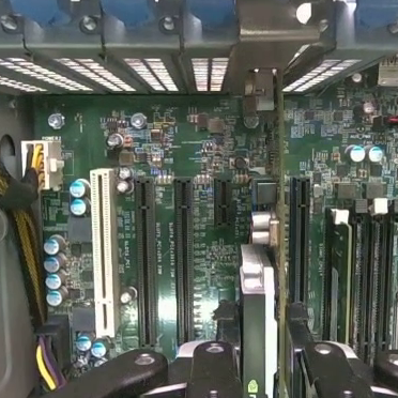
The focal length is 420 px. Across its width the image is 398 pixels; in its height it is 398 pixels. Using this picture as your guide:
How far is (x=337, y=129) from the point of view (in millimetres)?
219

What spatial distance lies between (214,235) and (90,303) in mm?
76

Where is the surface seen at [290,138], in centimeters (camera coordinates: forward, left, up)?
(22.1, -4.9, 3.2)

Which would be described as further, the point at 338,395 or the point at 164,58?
the point at 164,58

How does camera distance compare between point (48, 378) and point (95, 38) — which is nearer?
point (95, 38)

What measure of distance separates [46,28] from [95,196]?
0.11 m

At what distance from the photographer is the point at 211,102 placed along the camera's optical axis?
0.22 meters

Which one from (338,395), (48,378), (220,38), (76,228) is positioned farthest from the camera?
(76,228)

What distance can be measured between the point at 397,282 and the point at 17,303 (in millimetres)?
201

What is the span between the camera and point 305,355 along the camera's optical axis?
0.337 feet

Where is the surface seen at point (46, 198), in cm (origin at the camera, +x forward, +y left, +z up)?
(22.8, 7.9, 0.1)

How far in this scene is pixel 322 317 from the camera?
23.1 cm

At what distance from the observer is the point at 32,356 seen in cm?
23.2

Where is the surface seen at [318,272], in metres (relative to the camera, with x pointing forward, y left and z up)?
(0.229, -0.066, -0.040)

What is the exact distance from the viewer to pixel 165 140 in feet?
0.73

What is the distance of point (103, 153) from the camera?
0.735 feet

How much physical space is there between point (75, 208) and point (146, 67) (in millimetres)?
102

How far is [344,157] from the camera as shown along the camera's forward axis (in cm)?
22.1

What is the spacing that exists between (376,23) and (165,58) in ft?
0.20

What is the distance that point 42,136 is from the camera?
0.22 m

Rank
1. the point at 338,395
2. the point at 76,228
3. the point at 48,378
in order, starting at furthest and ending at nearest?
the point at 76,228 > the point at 48,378 > the point at 338,395

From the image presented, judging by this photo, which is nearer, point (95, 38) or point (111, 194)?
point (95, 38)
